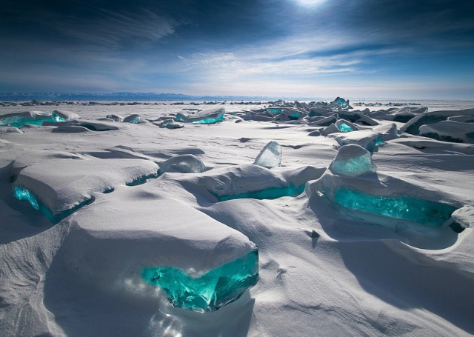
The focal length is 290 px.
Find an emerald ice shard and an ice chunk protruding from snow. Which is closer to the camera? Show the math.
Emerald ice shard: at (395, 206), depth ≈ 231.3 cm
Ice chunk protruding from snow: at (158, 249), depth ≈ 147.7 cm
Compare the depths: 147.7 < 231.3
Closer to the camera: ice chunk protruding from snow
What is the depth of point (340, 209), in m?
2.381
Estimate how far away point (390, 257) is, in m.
1.770
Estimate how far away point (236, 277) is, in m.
1.481
